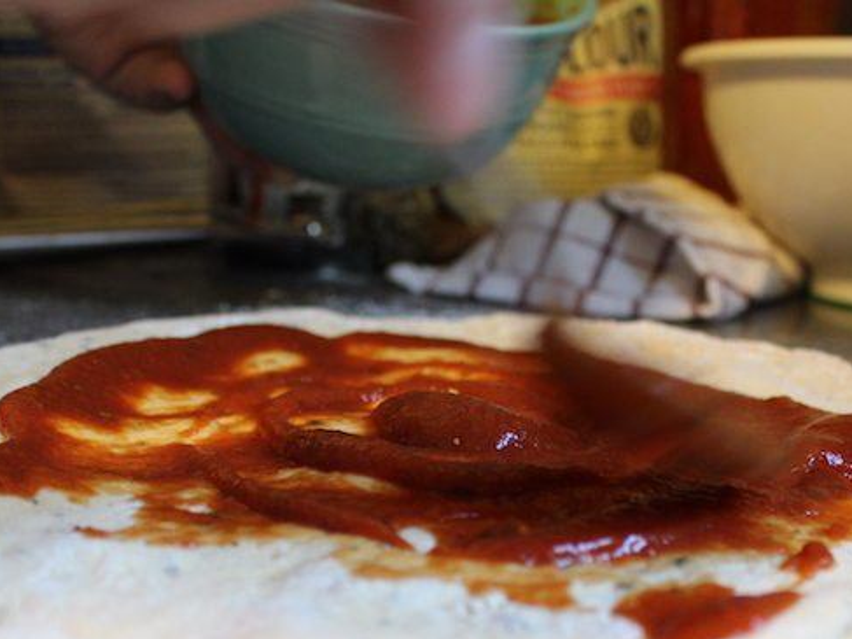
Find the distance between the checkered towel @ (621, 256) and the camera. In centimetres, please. About 82.1 cm
